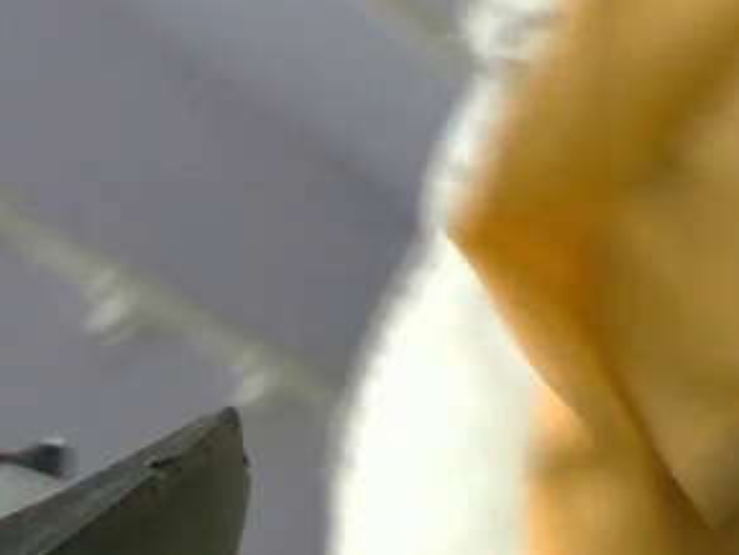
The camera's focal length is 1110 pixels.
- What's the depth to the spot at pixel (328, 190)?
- about 1113 millimeters
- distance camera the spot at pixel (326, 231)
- about 1110 millimeters
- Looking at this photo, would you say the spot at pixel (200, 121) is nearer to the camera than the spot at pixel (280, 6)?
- no
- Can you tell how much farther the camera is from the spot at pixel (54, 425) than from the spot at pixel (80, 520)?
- about 871 millimeters
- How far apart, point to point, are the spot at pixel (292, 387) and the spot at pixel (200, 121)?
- about 258 millimeters
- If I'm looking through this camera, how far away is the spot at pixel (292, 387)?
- about 1072 millimeters
